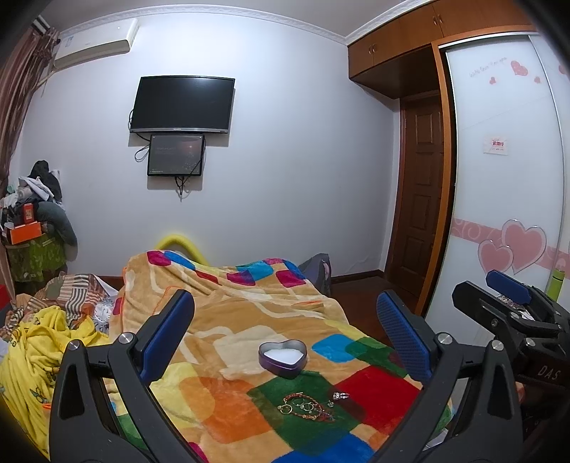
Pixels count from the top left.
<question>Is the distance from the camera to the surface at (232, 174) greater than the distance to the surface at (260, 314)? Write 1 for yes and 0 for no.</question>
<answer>1</answer>
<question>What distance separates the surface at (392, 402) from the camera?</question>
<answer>Depth: 26.6 cm.</answer>
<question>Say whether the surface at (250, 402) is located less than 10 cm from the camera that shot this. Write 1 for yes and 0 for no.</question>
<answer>0</answer>
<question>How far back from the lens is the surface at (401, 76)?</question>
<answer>I'd estimate 137.2 cm.</answer>
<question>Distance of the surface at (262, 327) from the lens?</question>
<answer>Approximately 51.0 cm.</answer>
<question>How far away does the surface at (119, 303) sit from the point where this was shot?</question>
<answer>56.9 cm, roughly.</answer>
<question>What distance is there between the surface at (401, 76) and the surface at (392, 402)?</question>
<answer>I'd say 215.6 cm.</answer>
